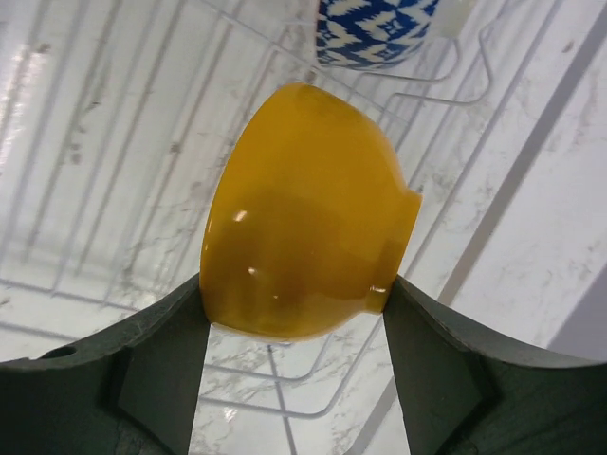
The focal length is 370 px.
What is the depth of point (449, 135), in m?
0.297
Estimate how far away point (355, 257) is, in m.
0.120
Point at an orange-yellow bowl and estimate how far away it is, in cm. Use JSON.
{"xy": [303, 217], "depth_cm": 11.4}
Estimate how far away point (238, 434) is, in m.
0.332
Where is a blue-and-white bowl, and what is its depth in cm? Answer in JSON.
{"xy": [375, 28], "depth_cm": 15.2}
